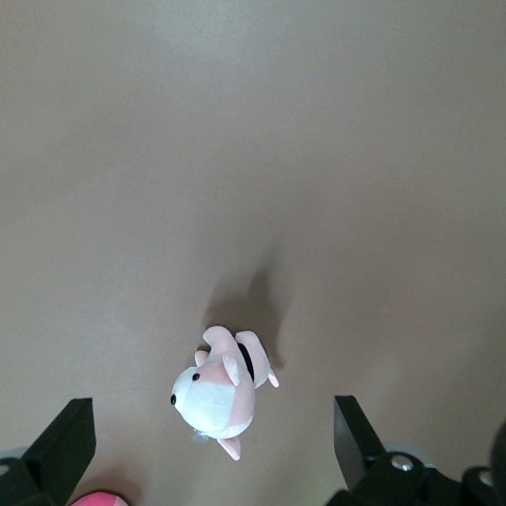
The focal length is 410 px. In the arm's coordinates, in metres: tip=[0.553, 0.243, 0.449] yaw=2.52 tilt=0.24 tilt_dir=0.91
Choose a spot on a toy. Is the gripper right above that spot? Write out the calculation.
Toy: pixel (213, 392)
Going straight down, the gripper lands at: (231, 187)
Offset right in the image ~ -0.027 m
Offset up in the image ~ -0.239 m
Image right, in the arm's axes = (cos(yaw), sin(yaw)) = (cos(2.52), sin(2.52)) = (-0.813, 0.582)
Image up, in the arm's axes = (-sin(yaw), cos(yaw)) = (-0.582, -0.813)
Move = offset right * image right + offset up * image up = -0.027 * (-0.813, 0.582) + (-0.239) * (-0.582, -0.813) = (0.161, 0.179) m
Goal = tip + move = (0.553, 0.243) + (0.161, 0.179) = (0.714, 0.422) m
Distance to move = sqrt(0.161**2 + 0.179**2) = 0.241 m
Lined up (within 0.02 m)? 0.241 >= 0.02, so no
